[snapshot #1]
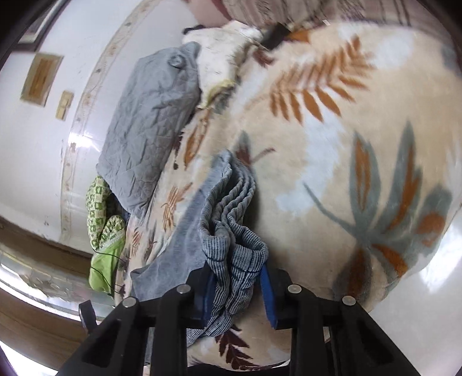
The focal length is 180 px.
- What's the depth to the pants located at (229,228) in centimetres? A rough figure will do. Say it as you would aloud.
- fourteen centimetres
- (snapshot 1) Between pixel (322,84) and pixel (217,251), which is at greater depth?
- pixel (322,84)
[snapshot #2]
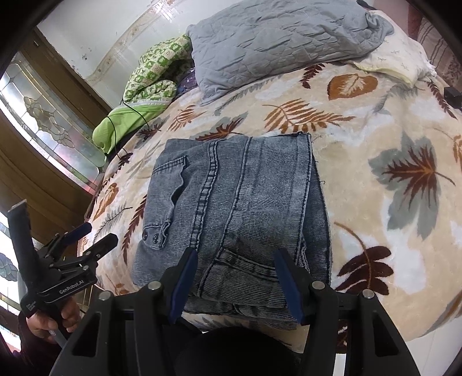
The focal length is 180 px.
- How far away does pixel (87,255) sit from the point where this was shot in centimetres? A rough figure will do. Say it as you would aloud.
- fourteen centimetres
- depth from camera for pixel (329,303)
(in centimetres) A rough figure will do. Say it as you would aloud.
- six centimetres
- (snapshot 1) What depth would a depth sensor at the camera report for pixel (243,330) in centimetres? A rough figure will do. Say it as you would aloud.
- fourteen centimetres
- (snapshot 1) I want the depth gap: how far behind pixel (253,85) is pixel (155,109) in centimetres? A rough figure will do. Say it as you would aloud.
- eighteen centimetres
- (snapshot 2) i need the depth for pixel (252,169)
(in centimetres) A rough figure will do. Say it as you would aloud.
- seventeen centimetres
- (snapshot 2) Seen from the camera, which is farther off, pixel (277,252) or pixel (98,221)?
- pixel (98,221)
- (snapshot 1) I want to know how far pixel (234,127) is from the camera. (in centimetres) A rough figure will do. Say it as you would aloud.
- twenty-eight centimetres
